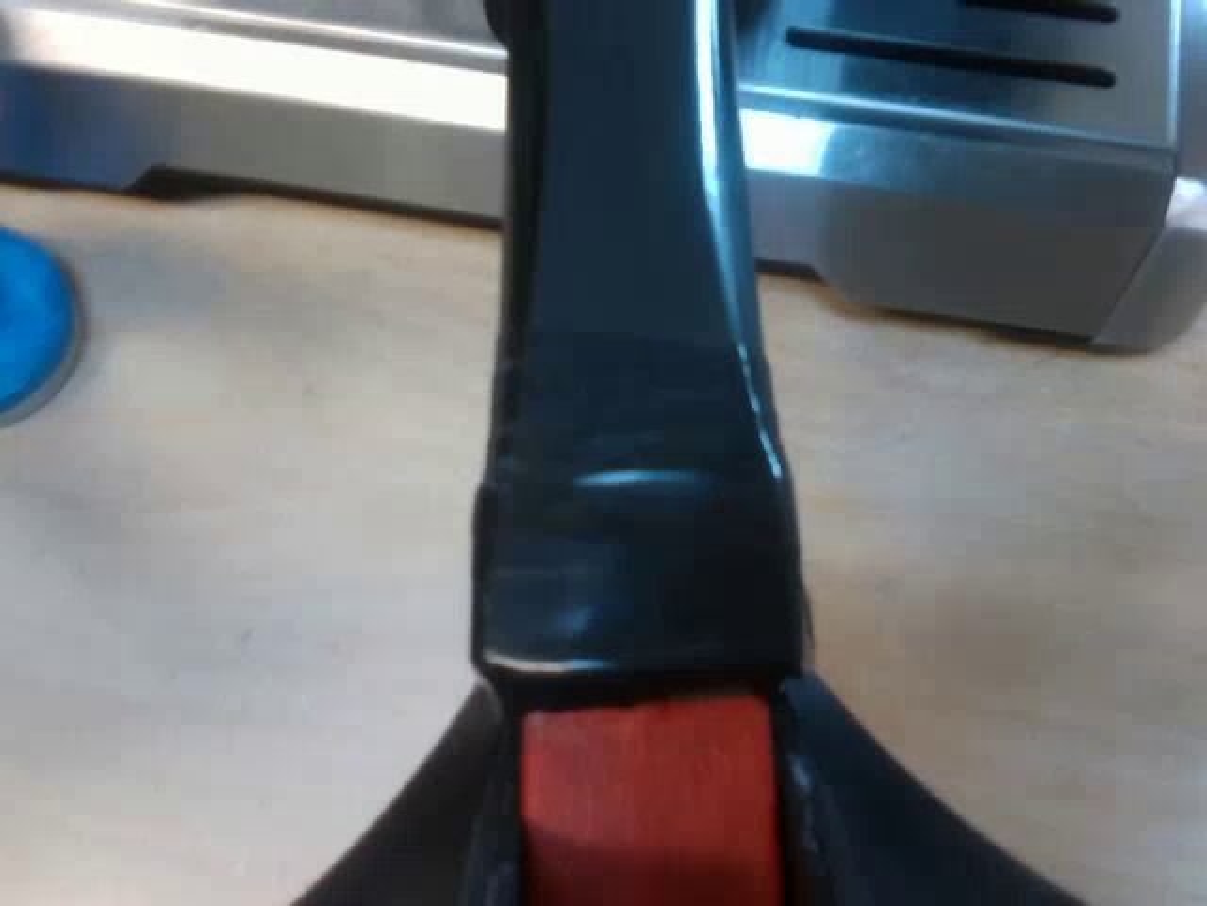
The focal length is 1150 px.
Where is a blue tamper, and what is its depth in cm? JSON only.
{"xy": [29, 321], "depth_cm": 26.9}
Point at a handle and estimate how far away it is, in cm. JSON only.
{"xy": [632, 378], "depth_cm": 9.5}
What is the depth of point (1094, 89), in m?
0.237
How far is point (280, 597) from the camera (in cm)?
26.5
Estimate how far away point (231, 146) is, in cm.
24.8
